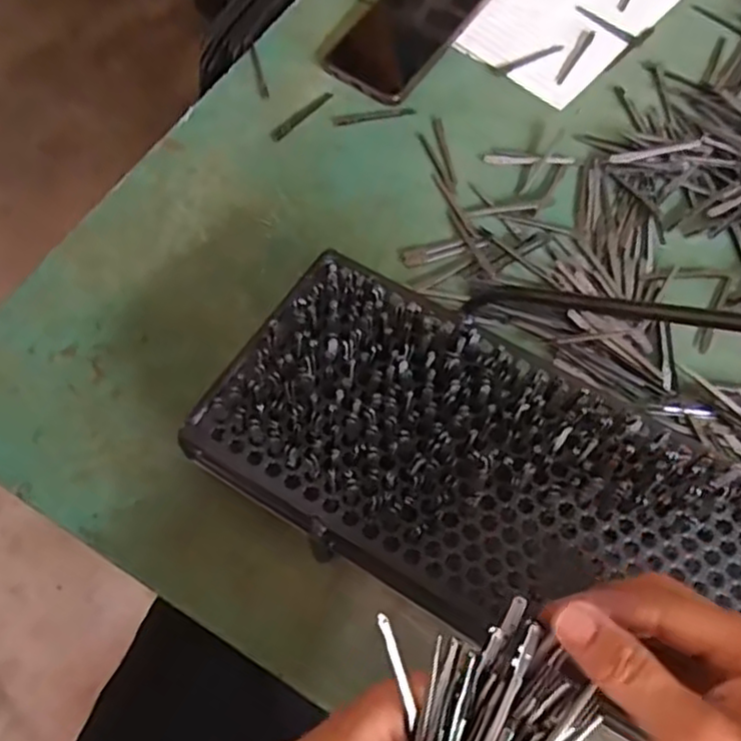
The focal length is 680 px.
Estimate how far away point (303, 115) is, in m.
0.536
